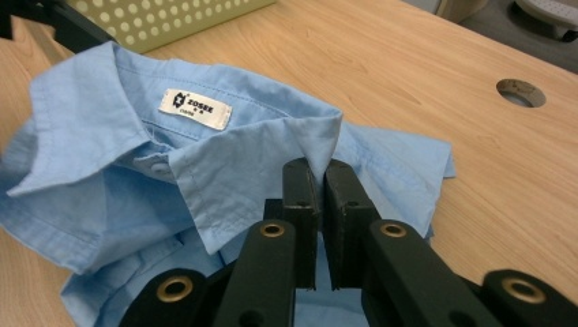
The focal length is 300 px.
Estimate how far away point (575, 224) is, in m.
0.229
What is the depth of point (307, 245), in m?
0.077
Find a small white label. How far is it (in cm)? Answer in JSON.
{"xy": [186, 104], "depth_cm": 13.9}
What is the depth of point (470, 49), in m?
0.378
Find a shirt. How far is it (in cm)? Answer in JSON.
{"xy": [93, 164], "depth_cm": 10.3}
